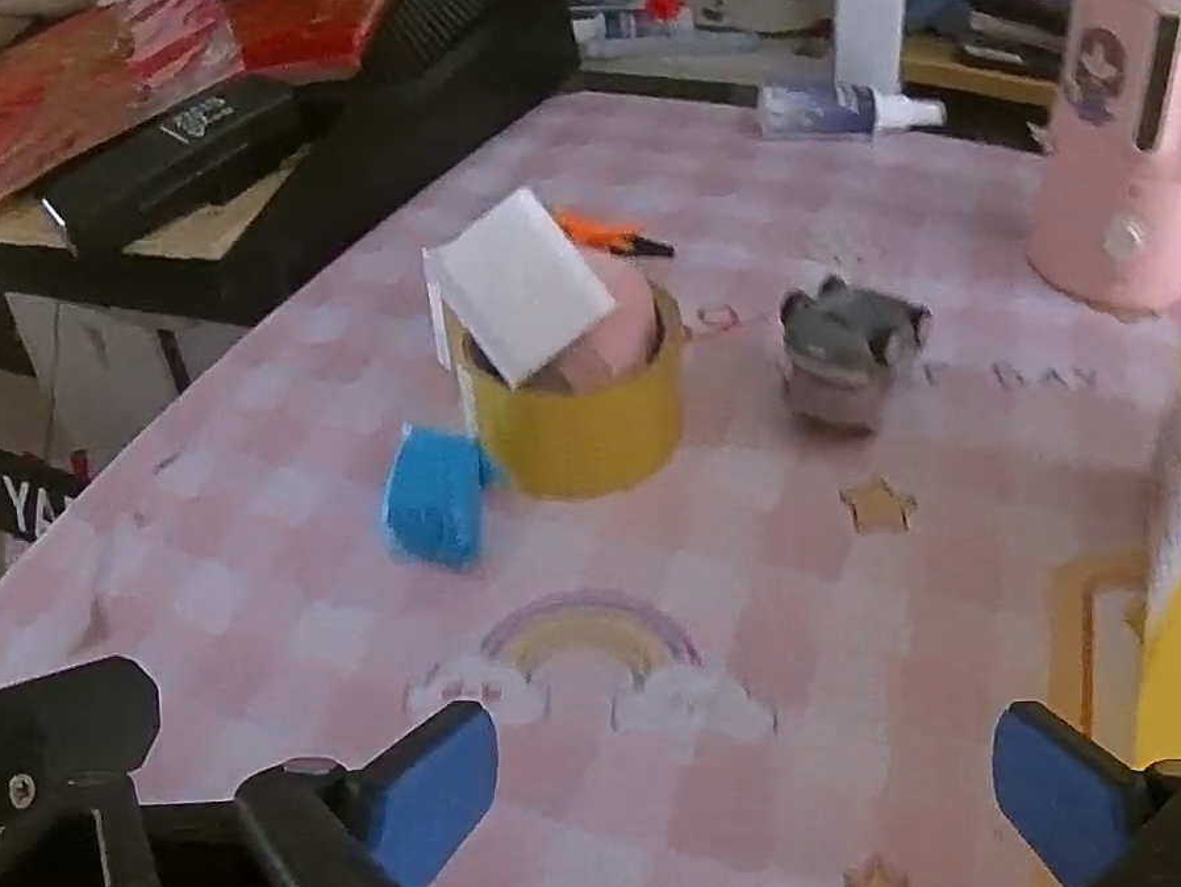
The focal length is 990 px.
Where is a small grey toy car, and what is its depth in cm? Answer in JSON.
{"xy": [850, 342], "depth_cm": 33.4}
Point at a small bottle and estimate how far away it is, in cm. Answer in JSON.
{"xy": [791, 111], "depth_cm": 57.2}
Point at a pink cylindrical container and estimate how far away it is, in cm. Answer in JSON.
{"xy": [1156, 40], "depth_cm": 35.5}
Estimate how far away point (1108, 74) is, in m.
0.38
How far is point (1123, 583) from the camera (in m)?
0.31
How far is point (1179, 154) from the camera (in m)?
0.39
